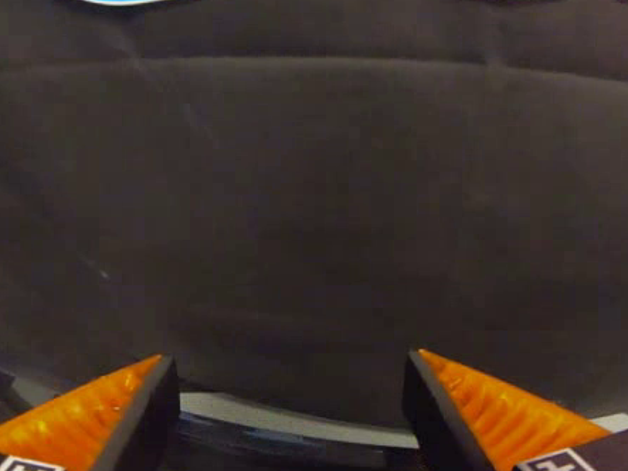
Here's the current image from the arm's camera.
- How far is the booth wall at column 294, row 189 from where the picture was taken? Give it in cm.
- about 46.6 centimeters
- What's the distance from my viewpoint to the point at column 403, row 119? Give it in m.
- about 0.396 meters
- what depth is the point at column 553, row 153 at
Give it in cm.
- about 39.0 centimeters
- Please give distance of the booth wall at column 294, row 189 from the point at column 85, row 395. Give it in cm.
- about 36.9 centimeters
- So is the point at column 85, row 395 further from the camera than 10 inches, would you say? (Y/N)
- N
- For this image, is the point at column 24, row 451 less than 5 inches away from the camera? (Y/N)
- Y
